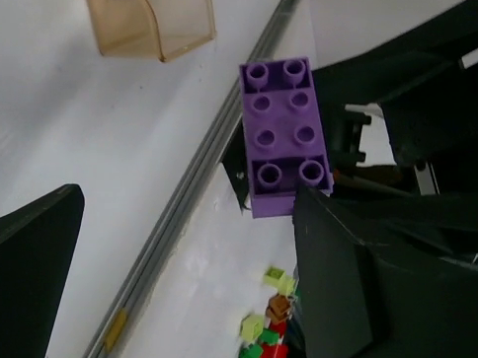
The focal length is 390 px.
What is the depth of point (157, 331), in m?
0.430
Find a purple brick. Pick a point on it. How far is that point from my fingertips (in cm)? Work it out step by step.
Where the fingertips would meet: pixel (175, 196), depth ~ 14.9 cm
Purple brick: pixel (286, 154), depth ~ 15.6 cm
Forward = object depth - fingertip depth = 15.6 - 14.9 = 0.7 cm
Right of the fingertips ~ 4.4 cm
Down from the fingertips ~ -1.6 cm
Total distance = sqrt(forward**2 + right**2 + down**2) = sqrt(0.7**2 + 4.4**2 + (-1.6)**2) = 4.7 cm
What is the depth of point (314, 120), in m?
0.159
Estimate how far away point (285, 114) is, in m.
0.162
